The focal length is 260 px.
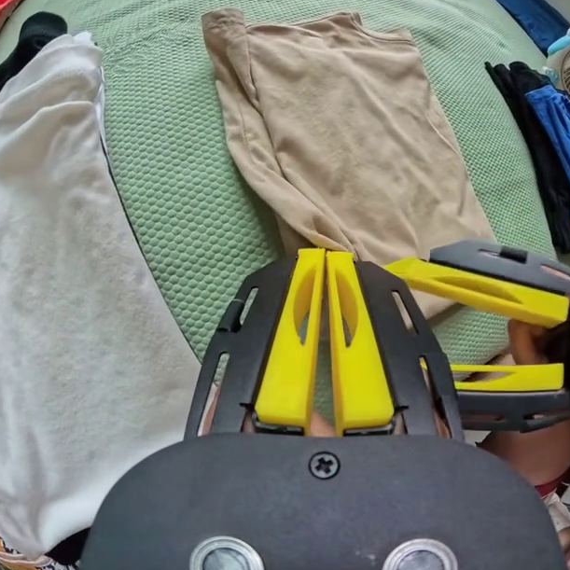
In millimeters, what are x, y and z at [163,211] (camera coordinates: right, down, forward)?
(-120, -69, 239)

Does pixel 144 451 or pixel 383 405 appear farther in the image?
pixel 144 451

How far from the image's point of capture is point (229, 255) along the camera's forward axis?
0.830 feet

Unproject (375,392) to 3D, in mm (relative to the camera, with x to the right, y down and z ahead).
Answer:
(24, 30, 67)

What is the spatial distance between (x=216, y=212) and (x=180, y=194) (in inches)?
1.63

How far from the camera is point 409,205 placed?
28.0 cm

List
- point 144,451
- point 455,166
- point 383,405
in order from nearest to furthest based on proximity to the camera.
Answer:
point 383,405, point 144,451, point 455,166

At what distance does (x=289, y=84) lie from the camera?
0.243 m

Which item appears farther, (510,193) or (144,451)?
(510,193)

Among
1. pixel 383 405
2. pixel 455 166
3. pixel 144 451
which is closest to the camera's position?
pixel 383 405

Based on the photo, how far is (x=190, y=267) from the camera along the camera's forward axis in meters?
0.245

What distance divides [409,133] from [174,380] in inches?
15.02

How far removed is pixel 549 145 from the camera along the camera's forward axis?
0.991ft

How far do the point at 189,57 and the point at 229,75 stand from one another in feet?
0.290

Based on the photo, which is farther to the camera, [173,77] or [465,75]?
[465,75]

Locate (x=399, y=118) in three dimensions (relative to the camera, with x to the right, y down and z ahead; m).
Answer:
(0.147, -0.224, 0.282)

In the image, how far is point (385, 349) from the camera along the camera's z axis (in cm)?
7.6

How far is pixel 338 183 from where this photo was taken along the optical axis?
25.8 centimetres

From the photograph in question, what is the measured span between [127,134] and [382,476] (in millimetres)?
336

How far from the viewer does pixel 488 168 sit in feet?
1.056

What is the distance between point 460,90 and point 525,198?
0.242 meters

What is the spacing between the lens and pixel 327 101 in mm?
252

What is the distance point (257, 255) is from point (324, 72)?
234mm
